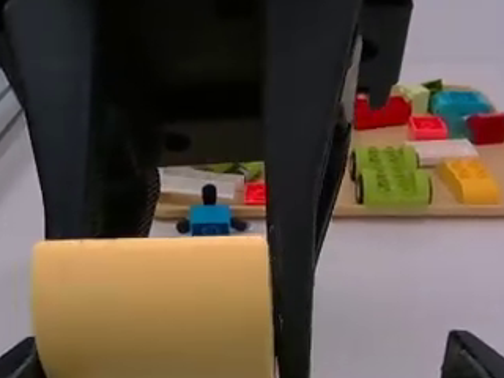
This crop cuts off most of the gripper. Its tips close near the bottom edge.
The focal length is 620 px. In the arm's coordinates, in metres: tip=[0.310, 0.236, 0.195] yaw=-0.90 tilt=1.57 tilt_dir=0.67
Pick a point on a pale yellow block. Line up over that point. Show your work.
Pale yellow block: at (137, 315)
Where the gripper would land: (250, 369)
Error right in the picture ≈ -0.014 m
Error up in the picture ≈ -0.008 m, after correcting for the viewing angle (in raw pixels, the point is above the landing spot)
Picture right, in the arm's axes = (cos(yaw), sin(yaw)) = (cos(-0.90), sin(-0.90)) = (0.622, -0.783)
Picture up, in the arm's axes = (-sin(yaw), cos(yaw)) = (0.783, 0.622)
Move = error right × picture right + error up × picture up = -0.014 × (0.622, -0.783) + (-0.008) × (0.783, 0.622) = (-0.015, 0.006) m
New position = tip + move = (0.310, 0.236) + (-0.015, 0.006) = (0.295, 0.242) m
Distance to move = √((-0.015)² + 0.006²) = 0.016 m
Lined up to begin with (within 0.02 m)? 0.016 < 0.02, so yes
